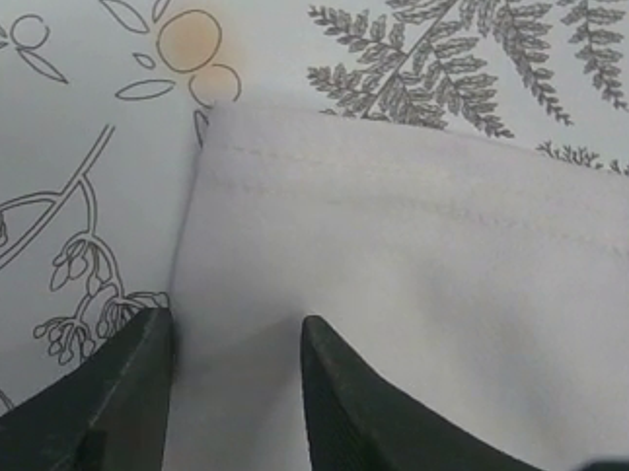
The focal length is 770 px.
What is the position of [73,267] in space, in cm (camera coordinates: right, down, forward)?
(-4.7, 0.6, 14.5)

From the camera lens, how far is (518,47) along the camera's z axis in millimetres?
158

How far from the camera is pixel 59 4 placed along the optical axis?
14.0 cm

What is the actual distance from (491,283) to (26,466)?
111 millimetres

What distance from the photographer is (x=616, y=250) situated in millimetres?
167

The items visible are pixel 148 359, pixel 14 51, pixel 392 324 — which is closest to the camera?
pixel 148 359

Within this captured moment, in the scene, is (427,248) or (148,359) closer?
(148,359)

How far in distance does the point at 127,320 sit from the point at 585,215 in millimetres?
96

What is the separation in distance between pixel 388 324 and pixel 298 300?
19 mm

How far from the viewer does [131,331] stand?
12.8cm

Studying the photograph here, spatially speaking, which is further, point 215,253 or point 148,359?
point 215,253

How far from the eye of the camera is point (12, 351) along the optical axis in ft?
0.475

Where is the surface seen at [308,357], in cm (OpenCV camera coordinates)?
(-0.1, 2.0, 12.8)

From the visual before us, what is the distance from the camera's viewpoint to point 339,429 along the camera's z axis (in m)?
0.089

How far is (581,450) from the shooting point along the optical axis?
16.8 centimetres

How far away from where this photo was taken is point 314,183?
0.502 ft

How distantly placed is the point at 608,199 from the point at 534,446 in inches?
2.14

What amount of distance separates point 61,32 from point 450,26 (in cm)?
7.6

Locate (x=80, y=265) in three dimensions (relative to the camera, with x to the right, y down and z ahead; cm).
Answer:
(-4.6, 0.6, 14.6)

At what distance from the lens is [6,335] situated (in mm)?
144

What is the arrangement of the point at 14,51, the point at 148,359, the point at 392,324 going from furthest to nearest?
1. the point at 392,324
2. the point at 14,51
3. the point at 148,359

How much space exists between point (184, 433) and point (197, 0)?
85mm

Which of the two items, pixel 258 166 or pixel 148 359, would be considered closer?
pixel 148 359
